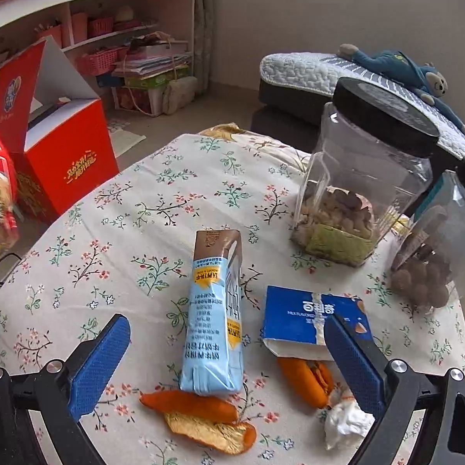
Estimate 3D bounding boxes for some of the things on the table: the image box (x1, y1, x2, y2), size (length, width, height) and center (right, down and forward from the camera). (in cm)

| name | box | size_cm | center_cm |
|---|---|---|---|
| light blue milk carton | [180, 230, 243, 396] | [11.4, 3.8, 5.7] | [-1.1, 6.0, 16.7] |
| orange bread piece | [277, 357, 333, 408] | [5.5, 2.8, 1.9] | [5.9, 11.3, 15.6] |

